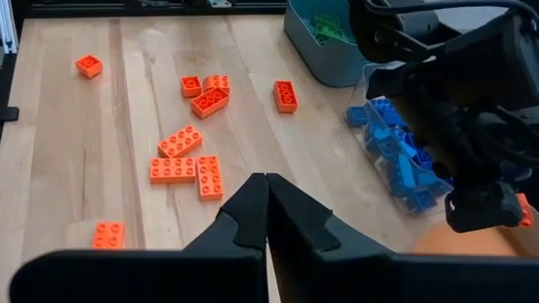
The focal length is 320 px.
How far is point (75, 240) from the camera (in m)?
0.390
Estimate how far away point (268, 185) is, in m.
0.093
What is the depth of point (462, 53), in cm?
27.1
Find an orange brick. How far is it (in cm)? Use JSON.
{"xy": [183, 141], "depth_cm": 49.0}
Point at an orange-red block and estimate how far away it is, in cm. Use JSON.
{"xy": [170, 170], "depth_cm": 45.2}
